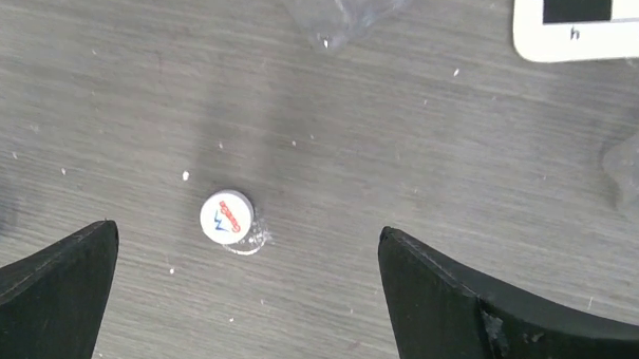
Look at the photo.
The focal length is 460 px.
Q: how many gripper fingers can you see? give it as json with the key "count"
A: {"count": 2}
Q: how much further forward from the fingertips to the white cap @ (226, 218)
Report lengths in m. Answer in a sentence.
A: Counting only the direction the gripper points, the white cap @ (226, 218) is ahead of the jaw tips by 0.078 metres.
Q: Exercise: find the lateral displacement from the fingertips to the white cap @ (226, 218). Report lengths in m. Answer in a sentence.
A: The side offset from the fingertips to the white cap @ (226, 218) works out to 0.014 metres to the left.
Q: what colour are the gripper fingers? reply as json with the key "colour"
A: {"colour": "black"}
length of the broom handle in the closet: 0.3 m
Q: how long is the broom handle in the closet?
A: the broom handle in the closet is 0.3 m long.
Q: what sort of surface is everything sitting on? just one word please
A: wood
